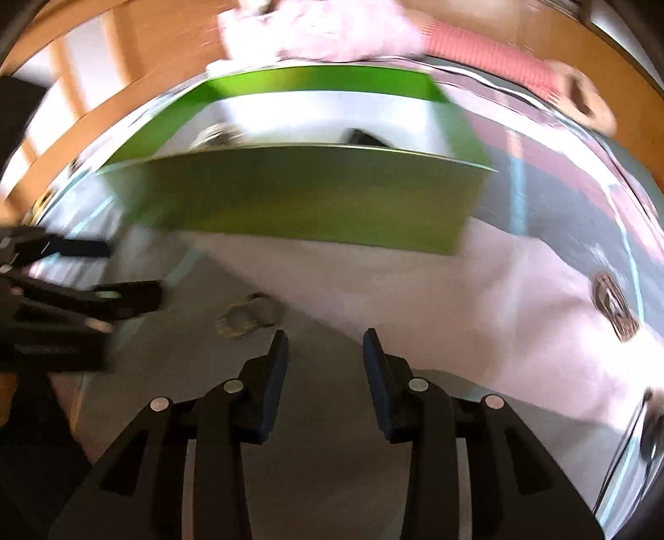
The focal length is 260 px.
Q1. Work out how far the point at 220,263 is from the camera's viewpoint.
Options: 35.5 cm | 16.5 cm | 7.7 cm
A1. 16.5 cm

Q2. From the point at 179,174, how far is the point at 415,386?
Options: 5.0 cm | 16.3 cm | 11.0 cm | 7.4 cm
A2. 16.3 cm

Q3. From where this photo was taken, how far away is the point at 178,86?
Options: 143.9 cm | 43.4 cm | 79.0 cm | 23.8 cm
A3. 43.4 cm

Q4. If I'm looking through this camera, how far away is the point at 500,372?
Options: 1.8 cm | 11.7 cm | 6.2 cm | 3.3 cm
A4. 11.7 cm

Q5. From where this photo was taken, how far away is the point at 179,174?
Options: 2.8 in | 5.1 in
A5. 5.1 in

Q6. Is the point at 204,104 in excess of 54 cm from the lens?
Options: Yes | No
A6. No

